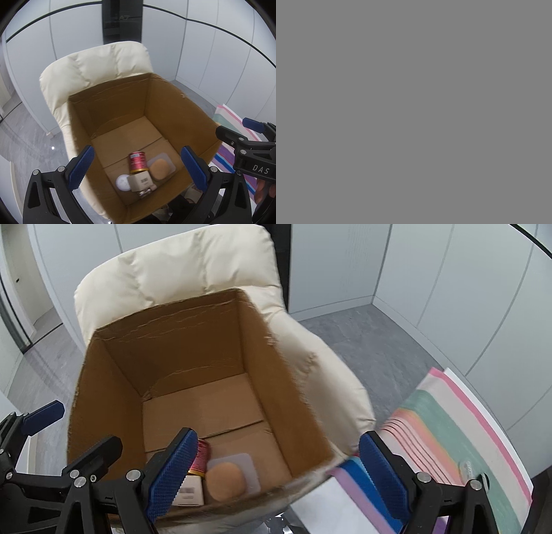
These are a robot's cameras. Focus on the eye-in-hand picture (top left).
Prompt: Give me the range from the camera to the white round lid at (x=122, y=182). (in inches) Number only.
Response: 10.8

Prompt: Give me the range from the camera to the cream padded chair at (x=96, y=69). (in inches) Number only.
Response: 15.1

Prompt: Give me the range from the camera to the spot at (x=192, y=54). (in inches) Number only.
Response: 44.0

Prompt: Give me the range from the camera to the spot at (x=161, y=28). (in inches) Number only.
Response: 31.8

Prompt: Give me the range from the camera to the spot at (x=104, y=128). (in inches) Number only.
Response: 15.8

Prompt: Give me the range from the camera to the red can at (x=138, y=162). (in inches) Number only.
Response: 11.6

